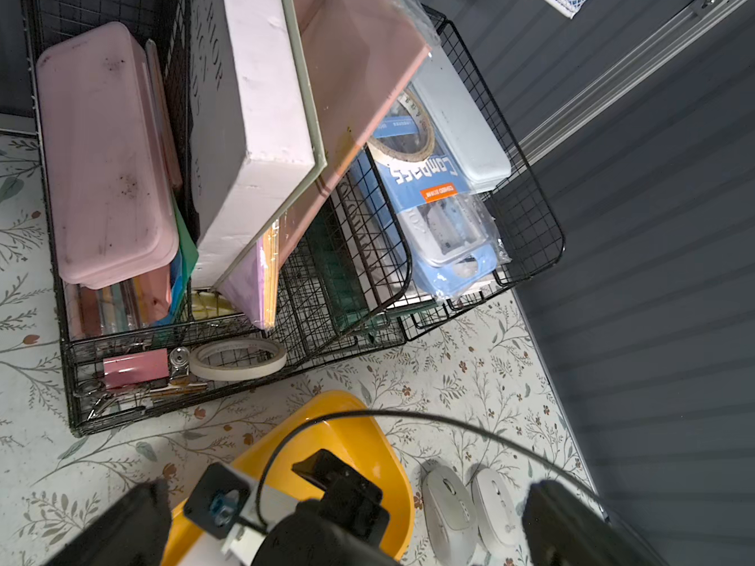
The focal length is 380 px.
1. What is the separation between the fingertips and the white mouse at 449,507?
16.6 in
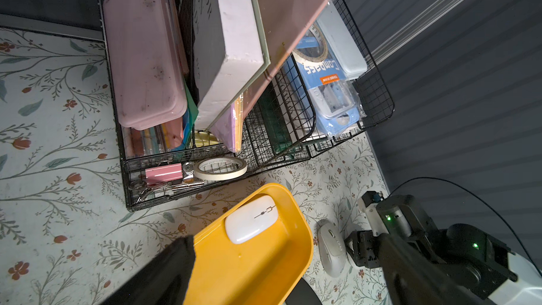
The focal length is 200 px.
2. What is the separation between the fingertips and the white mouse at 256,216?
12.0 in
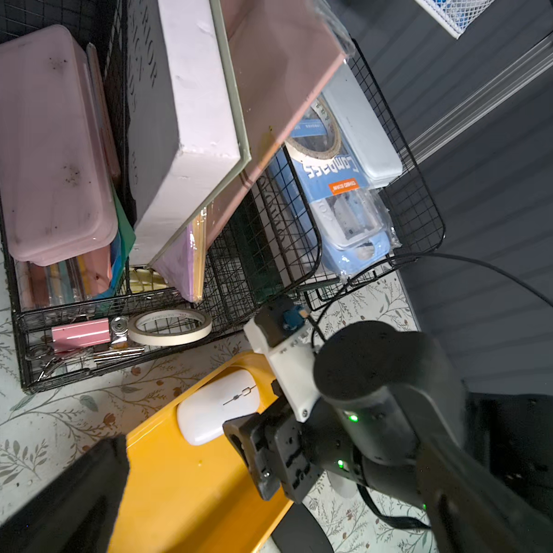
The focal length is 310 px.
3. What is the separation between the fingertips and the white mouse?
11.7 in
